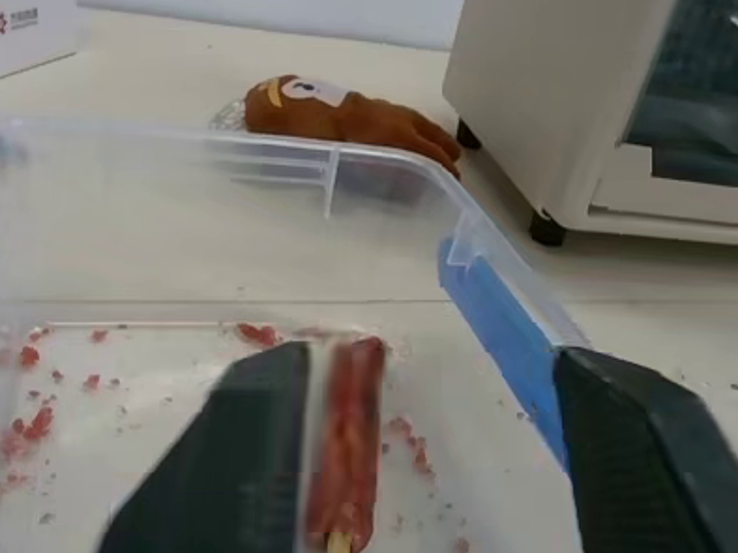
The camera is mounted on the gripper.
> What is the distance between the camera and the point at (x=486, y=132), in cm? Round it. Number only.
42
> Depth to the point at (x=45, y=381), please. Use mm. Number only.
213
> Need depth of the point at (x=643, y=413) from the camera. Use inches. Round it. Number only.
3
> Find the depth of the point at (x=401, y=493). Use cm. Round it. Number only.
20
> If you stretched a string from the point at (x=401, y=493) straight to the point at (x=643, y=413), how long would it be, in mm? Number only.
137
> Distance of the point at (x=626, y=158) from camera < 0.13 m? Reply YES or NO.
NO
